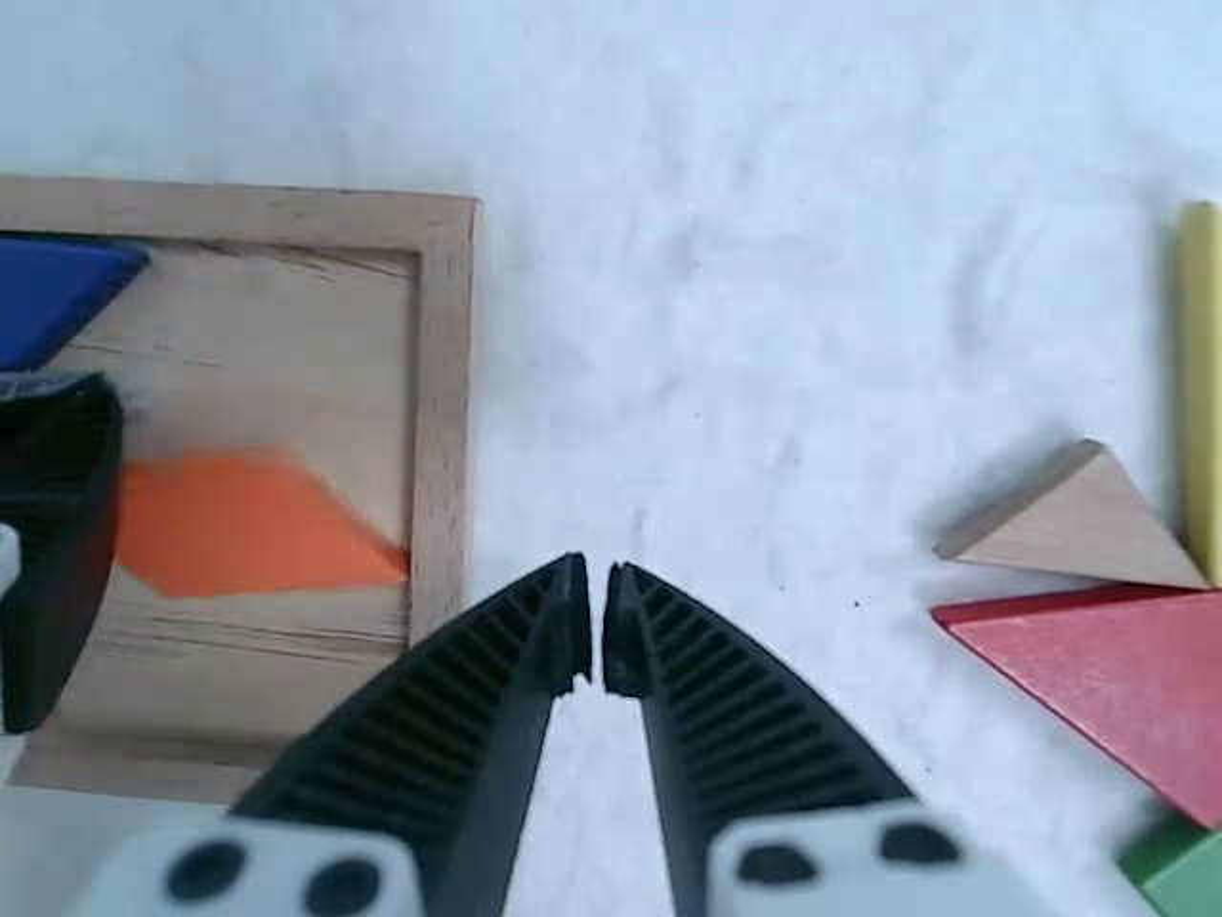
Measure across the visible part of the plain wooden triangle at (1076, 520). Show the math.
True span ≈ 2.4 cm
Endpoints: (1070, 574), (1086, 440)
Apparent span = √((1086 - 1070)² + (574 - 440)²) = 135 px
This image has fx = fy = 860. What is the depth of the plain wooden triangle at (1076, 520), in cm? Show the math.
Depth = focal length · true span / apparent span = 860 · 2.4 / 135 = 15.3 cm
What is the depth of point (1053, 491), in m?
0.150
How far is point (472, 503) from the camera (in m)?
0.167
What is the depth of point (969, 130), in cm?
14.8
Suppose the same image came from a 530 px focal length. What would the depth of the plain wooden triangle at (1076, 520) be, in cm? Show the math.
Depth = focal length · true span / apparent span = 530 · 2.4 / 135 = 9.4 cm
